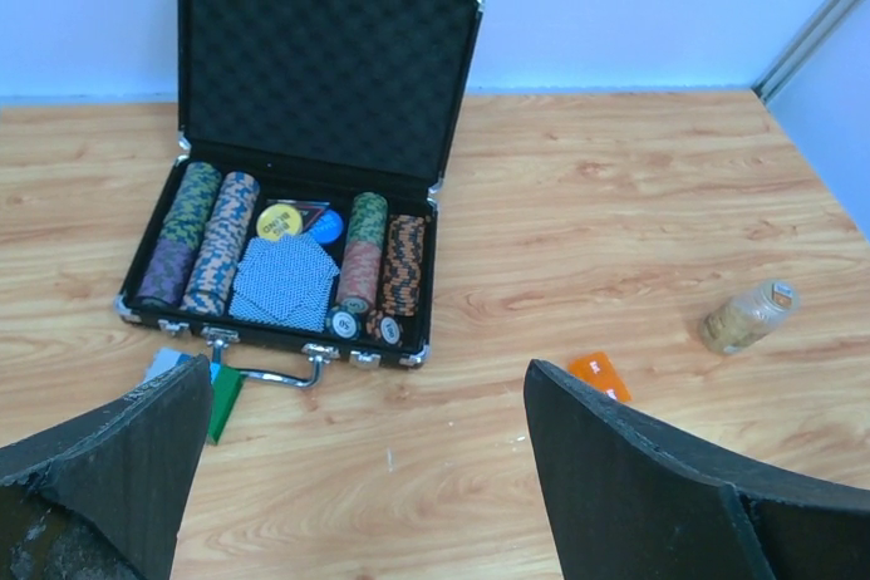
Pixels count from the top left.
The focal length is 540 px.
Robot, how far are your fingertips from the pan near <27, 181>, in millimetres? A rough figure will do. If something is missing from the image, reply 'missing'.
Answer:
missing
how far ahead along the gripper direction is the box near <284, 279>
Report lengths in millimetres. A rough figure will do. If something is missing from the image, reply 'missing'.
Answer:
288 millimeters.
